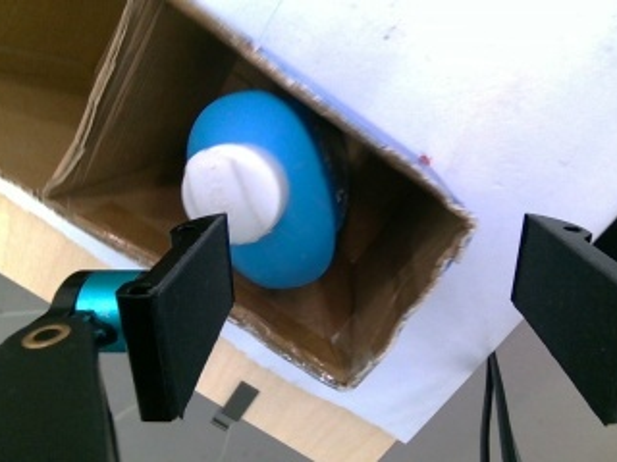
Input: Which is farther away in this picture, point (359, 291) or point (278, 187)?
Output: Point (359, 291).
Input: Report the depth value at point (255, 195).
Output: Approximately 13.9 centimetres.
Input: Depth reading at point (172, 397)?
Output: Approximately 7.6 centimetres.
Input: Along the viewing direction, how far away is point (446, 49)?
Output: Approximately 29.1 centimetres.
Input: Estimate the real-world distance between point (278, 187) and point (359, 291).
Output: Approximately 14.5 centimetres.
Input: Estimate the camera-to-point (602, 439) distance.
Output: Approximately 112.5 centimetres.
